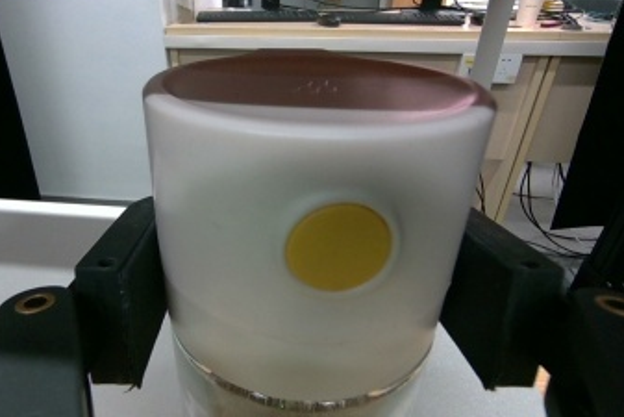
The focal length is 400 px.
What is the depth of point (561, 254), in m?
1.409
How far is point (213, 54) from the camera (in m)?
1.349
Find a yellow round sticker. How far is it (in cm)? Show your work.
Location: (337, 247)
Edge pixels: (284, 246), (391, 246)
Apparent span = 391 - 284 = 107 px
True span ~ 1.6 cm
Distance = focal length * true span / apparent span = 400 * 1.6 / 107 = 6.0 cm
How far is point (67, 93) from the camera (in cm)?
147.4
